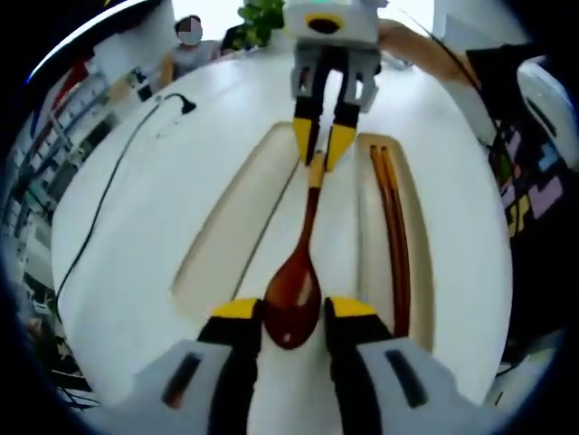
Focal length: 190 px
Compare the glossy brown wooden spoon located at 297,273 with the surface at 280,122: which one is closer to the camera?
the glossy brown wooden spoon located at 297,273

Which is further off, the surface at 392,314 or the surface at 373,106?
the surface at 373,106

Work out how far the surface at 449,149 is from the camera's viewpoint. Spell it out.
two hundred millimetres

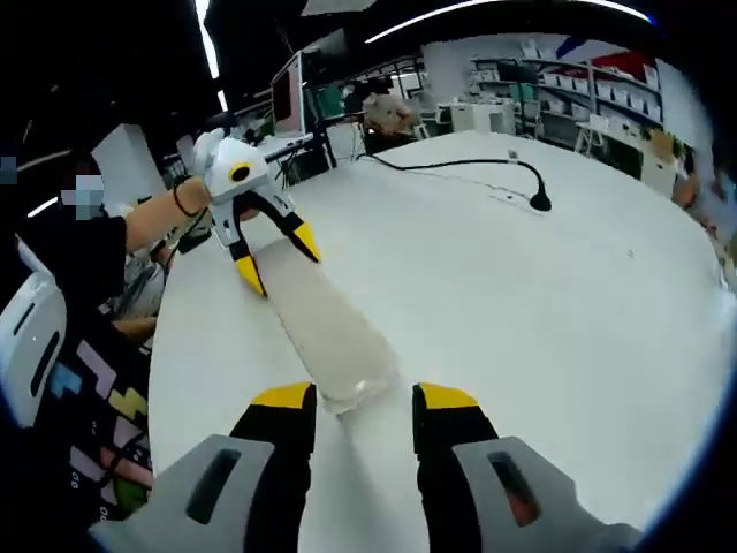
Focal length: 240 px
Compare the surface at 403,80 with the surface at 333,250: which one is closer to the camera?
the surface at 333,250

Which is further off, the cutlery case located at 328,328 or the surface at 445,181?
the surface at 445,181

Work out how far the surface at 519,298 is from the camera's viewpoint. Spell it out.
one hundred ninety-two millimetres

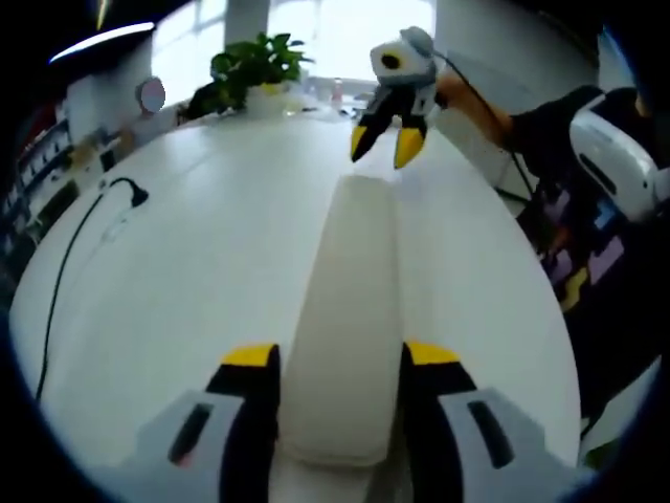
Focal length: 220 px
Compare the cutlery case located at 345,335 with the surface at 347,405: which one is closer to the camera?
the surface at 347,405

Which is further off, the surface at 367,372 or the surface at 176,330?
the surface at 176,330

Work out how far the surface at 442,327 is from the camera's viewpoint. Spell it out.
one hundred thirty-eight millimetres

